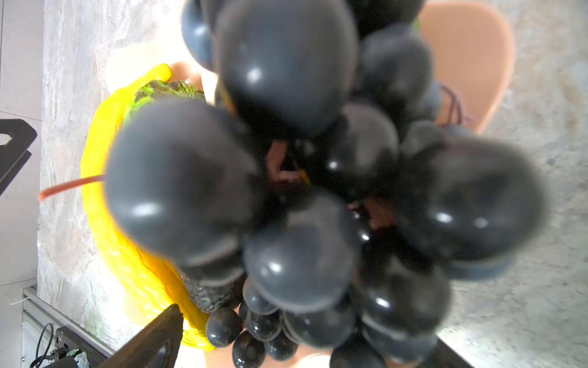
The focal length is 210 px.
* **closest to lens, the spot at column 75, row 143 or the spot at column 508, row 124:** the spot at column 508, row 124
* **d(the spot at column 103, row 283, the spot at column 185, row 327):** 0.270 m
* **the spot at column 475, row 326 z-depth:** 0.114 m
* **Euclidean the spot at column 508, row 124–the spot at column 75, row 143:** 0.555 m
